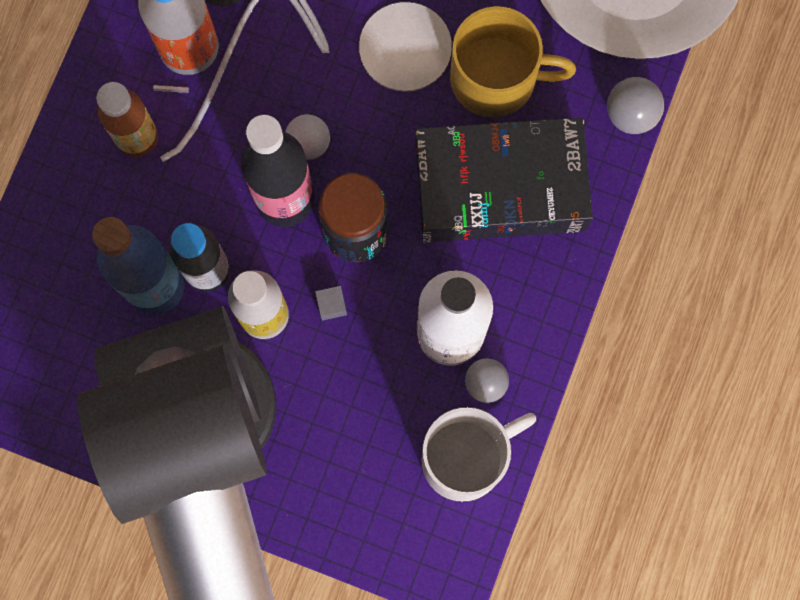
Seen from the camera, the jar at x=354, y=217 lies at a depth of 1.38 m.
Along the camera's viewing axis, the ball at x=310, y=135 is 1.47 m out.
The camera sees the bottle at x=126, y=120 at a depth of 1.41 m.
